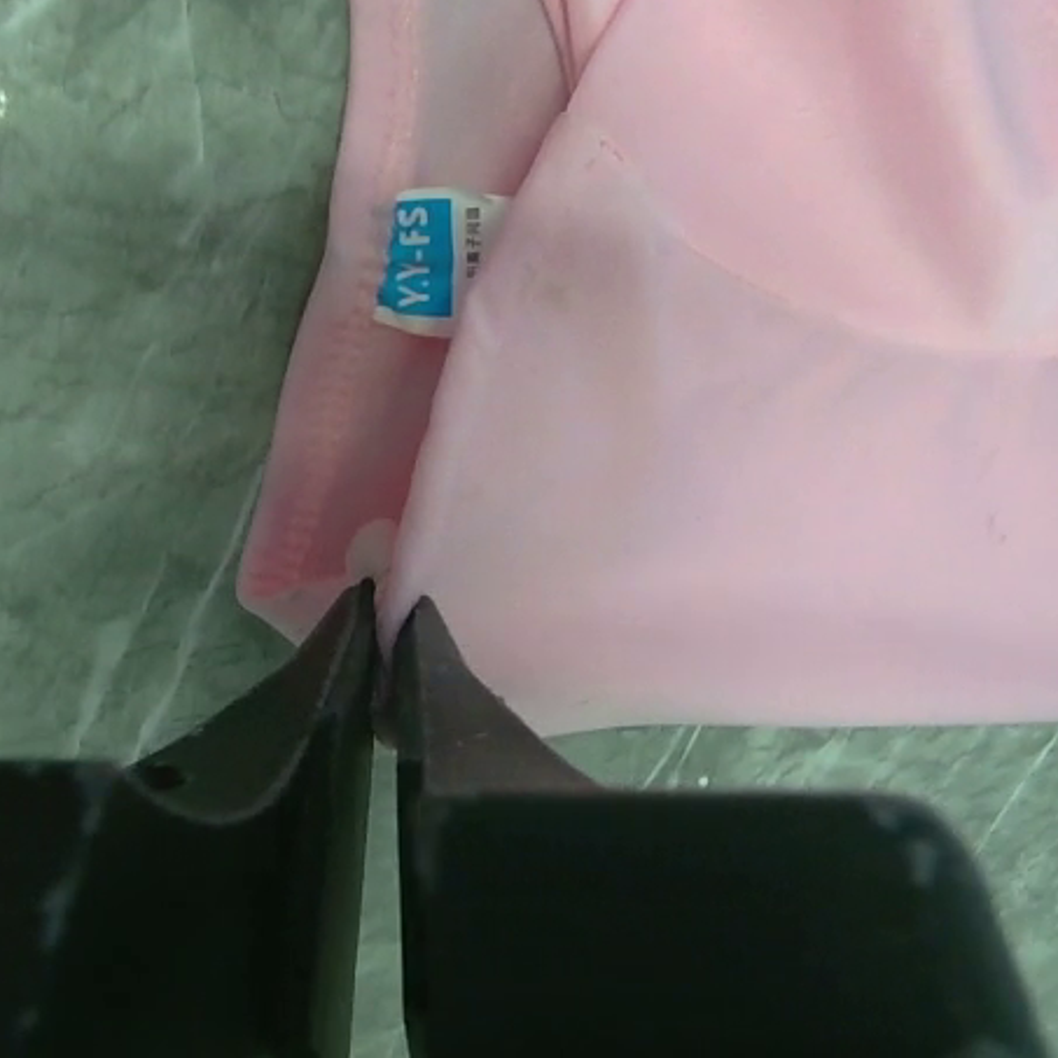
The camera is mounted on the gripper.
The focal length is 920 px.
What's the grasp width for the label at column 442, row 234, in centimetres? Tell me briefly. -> The physical width of the label at column 442, row 234 comes out to 1.6 cm.
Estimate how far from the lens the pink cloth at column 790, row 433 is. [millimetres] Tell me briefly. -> The pink cloth at column 790, row 433 sits 210 mm from the camera.
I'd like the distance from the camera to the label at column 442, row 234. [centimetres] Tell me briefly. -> The distance from the camera to the label at column 442, row 234 is 16.3 cm.
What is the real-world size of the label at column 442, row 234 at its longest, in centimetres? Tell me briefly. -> Tip to tip, the label at column 442, row 234 measures about 2.6 cm.
